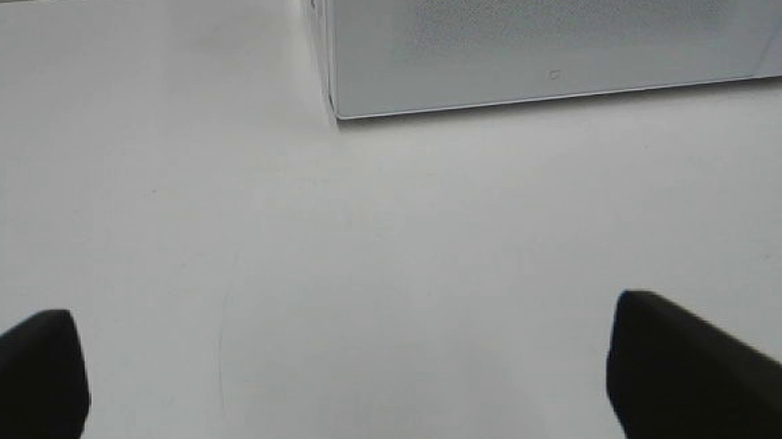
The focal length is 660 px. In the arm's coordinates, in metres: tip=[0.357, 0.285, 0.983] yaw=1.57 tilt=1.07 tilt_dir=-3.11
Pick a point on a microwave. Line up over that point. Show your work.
Microwave: at (540, 14)
Going straight down, the gripper lands: below the picture
Offset right in the picture ≈ 0.133 m
Offset up in the picture ≈ 0.365 m
Picture right, in the arm's axes = (cos(yaw), sin(yaw)) = (cos(1.57), sin(1.57)) = (0.001, 1.000)
Picture up, in the arm's axes = (-sin(yaw), cos(yaw)) = (-1.000, 0.001)
Move = offset right × picture right + offset up × picture up = 0.133 × (0.001, 1.000) + 0.365 × (-1.000, 0.001) = (-0.365, 0.133) m
New position = tip + move = (0.357, 0.285) + (-0.365, 0.133) = (-0.008, 0.418) m
Distance to move = √((-0.365)² + 0.133²) = 0.388 m
Lined up before the move (within 0.02 m)? 0.388 ≥ 0.02, so no
